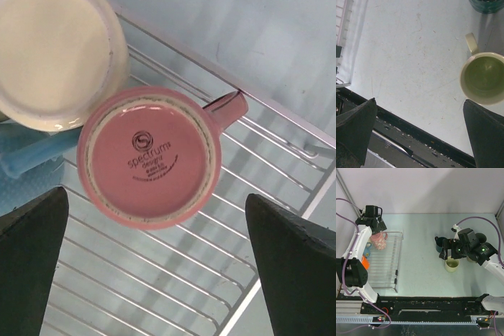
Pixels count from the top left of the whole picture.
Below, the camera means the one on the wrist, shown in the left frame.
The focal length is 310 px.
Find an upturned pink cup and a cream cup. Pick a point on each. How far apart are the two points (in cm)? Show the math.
Upturned pink cup: pixel (149, 156), depth ~ 18.2 cm
Cream cup: pixel (46, 55), depth ~ 19.9 cm
Gap across the image ~ 9.4 cm
Depth gap = 19.9 - 18.2 = 1.7 cm
Straight-line distance = sqrt(gap across the image**2 + depth gap**2) = sqrt(9.4**2 + 1.7**2) = 9.6 cm
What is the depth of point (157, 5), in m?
0.318
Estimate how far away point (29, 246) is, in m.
0.108
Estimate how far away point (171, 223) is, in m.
0.185
